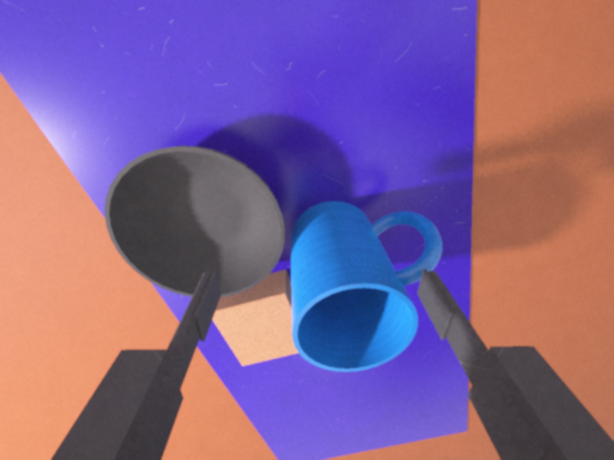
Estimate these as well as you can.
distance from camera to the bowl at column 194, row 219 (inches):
9.4
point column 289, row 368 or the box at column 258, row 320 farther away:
point column 289, row 368
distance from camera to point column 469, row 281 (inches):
11.6
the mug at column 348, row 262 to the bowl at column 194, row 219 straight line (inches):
5.6
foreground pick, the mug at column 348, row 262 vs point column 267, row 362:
mug at column 348, row 262
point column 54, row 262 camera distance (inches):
10.2
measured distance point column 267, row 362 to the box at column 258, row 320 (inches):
4.5
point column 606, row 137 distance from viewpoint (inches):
9.1
